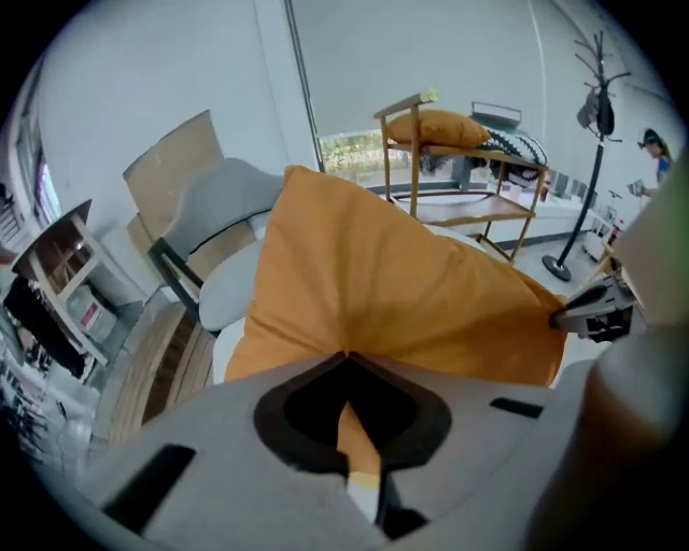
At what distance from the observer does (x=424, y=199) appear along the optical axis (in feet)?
2.076

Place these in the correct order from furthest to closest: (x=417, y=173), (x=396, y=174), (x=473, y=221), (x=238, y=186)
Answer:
1. (x=396, y=174)
2. (x=238, y=186)
3. (x=473, y=221)
4. (x=417, y=173)

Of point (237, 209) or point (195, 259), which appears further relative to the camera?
point (195, 259)

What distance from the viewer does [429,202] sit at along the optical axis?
23.51 inches

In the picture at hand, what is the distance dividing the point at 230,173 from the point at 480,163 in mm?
1144

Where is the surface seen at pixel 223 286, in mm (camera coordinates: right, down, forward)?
(-340, 32, 394)

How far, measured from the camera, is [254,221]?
2.251 ft

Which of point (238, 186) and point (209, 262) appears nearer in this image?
point (238, 186)

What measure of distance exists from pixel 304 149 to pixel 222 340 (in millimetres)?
662

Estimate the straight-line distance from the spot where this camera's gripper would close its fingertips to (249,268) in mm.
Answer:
450

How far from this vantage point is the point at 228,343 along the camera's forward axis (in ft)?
0.914

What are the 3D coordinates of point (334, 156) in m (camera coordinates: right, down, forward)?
(-0.058, -0.654, 0.774)

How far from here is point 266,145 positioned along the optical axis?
48.5cm

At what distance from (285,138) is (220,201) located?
34.3 cm

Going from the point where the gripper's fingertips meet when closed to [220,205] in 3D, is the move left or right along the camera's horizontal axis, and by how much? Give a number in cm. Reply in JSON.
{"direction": "left", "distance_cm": 48.1}

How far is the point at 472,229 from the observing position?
32.86 inches

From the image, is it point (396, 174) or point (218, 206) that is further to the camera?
point (396, 174)

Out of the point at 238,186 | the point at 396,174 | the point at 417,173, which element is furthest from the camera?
the point at 396,174

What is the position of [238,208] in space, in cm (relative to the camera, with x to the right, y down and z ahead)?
(-42.2, -26.8, 55.2)

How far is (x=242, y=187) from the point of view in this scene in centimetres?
52.4

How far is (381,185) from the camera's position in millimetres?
876

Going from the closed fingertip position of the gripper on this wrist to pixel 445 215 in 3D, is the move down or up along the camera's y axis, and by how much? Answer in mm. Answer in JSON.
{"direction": "up", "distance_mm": 257}

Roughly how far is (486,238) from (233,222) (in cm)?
132.3

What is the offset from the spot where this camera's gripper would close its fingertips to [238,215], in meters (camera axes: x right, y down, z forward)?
(-0.437, -0.295, 0.457)

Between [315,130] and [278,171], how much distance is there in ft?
0.982

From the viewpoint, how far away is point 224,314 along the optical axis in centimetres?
32.2

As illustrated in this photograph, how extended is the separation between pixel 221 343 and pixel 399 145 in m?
0.710
